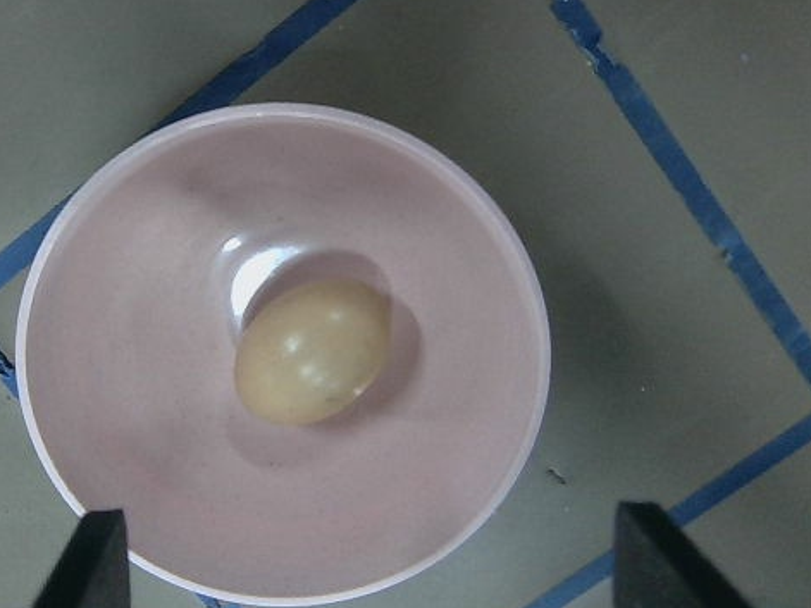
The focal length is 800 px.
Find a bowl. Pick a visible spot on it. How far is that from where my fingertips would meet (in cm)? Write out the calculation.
Where the fingertips would meet: pixel (364, 528), depth ≈ 16.0 cm
Bowl: pixel (235, 205), depth ≈ 27.1 cm
Ahead = object depth - fingertip depth = 27.1 - 16.0 = 11.1 cm
Right of the fingertips ≈ -3.6 cm
Down from the fingertips ≈ -6.9 cm
Total distance = sqrt(ahead^2 + right^2 + down^2) = sqrt(11.1^2 + (-3.6)^2 + (-6.9)^2) = 13.6 cm
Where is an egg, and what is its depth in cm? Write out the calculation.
Position in the image: (315, 347)
Opposite edges: (236, 352), (388, 352)
Apparent size = 388 - 236 = 152 px
True size ≈ 4.9 cm
Depth = focal length * true size / apparent size = 800 * 4.9 / 152 = 25.8 cm
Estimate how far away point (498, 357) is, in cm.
24.6
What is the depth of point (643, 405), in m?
0.30
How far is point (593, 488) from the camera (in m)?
0.31
